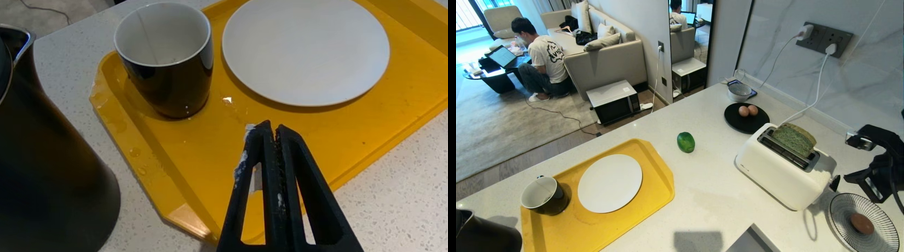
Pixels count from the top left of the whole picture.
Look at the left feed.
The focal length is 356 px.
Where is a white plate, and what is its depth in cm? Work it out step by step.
Position in the image: (304, 45)
Opposite edges: (221, 47), (390, 47)
Size in the image = 390 − 221 = 169 px
Physical size ≈ 20.6 cm
Distance from the camera = focal length × physical size / size in the image = 356 × 20.6 / 169 = 43.4 cm
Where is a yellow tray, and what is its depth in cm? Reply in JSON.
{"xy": [382, 129], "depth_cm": 39.2}
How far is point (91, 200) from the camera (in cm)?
30.0
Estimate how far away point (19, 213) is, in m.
0.23
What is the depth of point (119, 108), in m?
0.37
